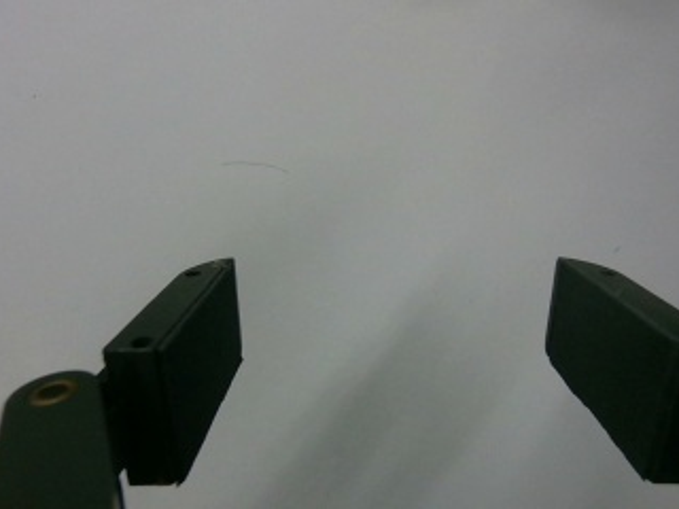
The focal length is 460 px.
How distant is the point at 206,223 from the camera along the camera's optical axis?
0.195 metres

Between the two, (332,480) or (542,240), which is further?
(542,240)

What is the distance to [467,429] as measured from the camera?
147mm

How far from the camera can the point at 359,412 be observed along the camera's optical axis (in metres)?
0.152

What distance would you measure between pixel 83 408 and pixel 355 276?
12.2cm

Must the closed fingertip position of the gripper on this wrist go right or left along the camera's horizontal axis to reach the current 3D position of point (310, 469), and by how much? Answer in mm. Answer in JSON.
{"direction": "left", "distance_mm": 23}

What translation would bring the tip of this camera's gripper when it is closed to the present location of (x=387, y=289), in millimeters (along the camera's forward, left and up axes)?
(61, -4, -6)

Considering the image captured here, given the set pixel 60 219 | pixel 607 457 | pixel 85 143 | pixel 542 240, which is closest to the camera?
pixel 607 457

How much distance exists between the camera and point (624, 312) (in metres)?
0.075

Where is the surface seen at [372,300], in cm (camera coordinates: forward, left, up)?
(17.3, -1.3, -1.7)

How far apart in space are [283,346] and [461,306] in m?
0.067

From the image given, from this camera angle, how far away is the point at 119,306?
17.8 centimetres

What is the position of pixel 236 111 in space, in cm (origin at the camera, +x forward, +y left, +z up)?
(22.9, 5.0, 7.0)

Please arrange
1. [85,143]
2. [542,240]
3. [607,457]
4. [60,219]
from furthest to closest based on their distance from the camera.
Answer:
[85,143] → [60,219] → [542,240] → [607,457]

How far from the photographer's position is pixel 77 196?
8.17 inches

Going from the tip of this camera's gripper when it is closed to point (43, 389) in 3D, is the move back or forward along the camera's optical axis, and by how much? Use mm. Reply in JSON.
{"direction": "back", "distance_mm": 44}

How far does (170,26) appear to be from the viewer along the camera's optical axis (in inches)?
10.56

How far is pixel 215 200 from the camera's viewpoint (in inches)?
7.91

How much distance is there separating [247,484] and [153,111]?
0.180m

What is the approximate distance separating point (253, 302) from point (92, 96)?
0.498 feet

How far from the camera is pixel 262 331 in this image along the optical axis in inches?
6.66

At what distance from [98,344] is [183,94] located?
13.2cm

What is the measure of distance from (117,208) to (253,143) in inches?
2.60

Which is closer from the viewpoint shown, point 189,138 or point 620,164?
point 620,164

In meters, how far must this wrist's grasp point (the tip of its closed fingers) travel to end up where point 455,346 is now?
0.061

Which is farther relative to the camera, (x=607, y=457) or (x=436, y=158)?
(x=436, y=158)

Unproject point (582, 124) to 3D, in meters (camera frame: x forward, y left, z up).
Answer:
(0.211, -0.114, 0.061)
